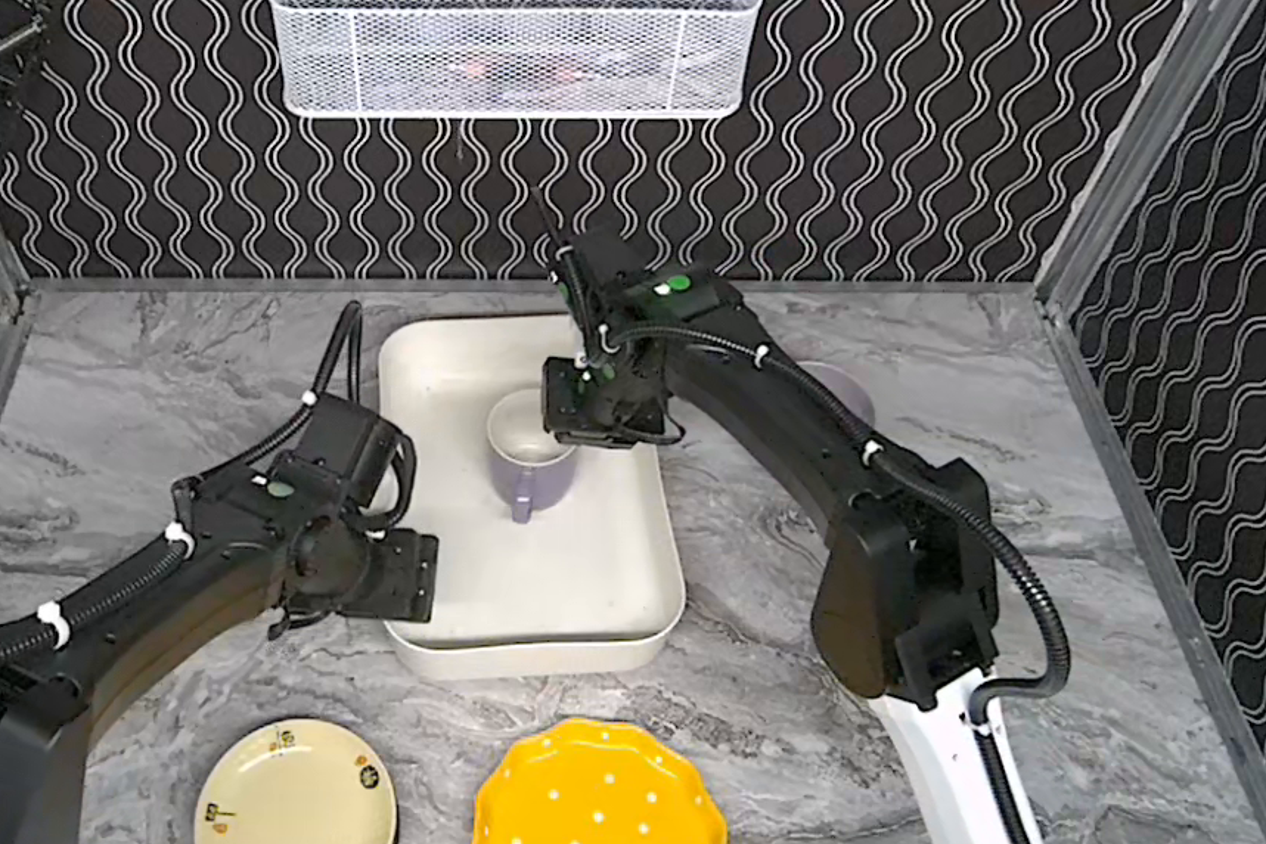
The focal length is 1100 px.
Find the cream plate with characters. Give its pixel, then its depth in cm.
(289, 793), 85.5 cm
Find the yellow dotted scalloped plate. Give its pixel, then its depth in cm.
(610, 813), 85.9 cm
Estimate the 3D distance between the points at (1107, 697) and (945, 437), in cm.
28.2
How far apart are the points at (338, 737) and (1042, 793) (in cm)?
56.5
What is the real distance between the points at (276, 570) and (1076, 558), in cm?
77.3
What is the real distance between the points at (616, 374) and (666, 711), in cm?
32.7
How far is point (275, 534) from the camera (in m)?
0.622
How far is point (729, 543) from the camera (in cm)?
101.5
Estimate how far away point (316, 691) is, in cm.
93.3
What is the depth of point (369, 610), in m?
0.804
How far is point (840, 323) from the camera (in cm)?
119.8
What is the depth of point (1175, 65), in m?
1.018
